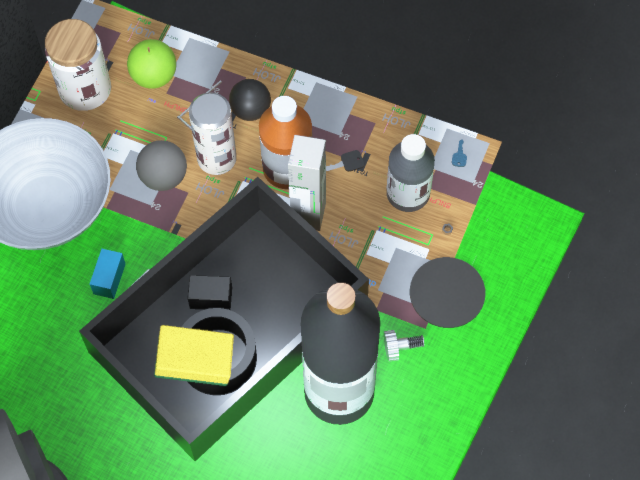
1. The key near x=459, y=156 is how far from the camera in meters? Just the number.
1.94
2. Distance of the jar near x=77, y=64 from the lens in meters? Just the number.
1.87
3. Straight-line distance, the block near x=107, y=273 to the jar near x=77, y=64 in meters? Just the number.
0.27
